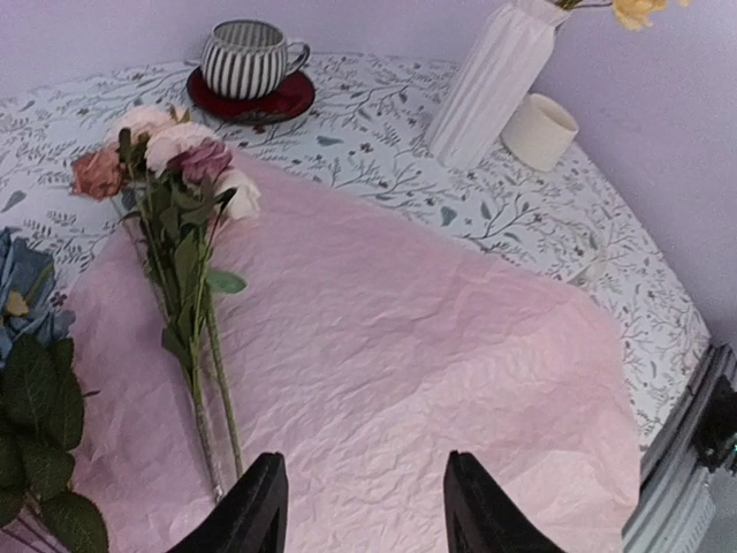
From this vantage point, how far off is point x=137, y=448? Measure in cm. Number only.
21.4
Give me the range from the camera to point x=238, y=410. Measure in cm. Number only.
25.1
Camera distance of the crinkled lilac-pink paper sheet located at x=439, y=346? Measure in cm. Number only.
32.7
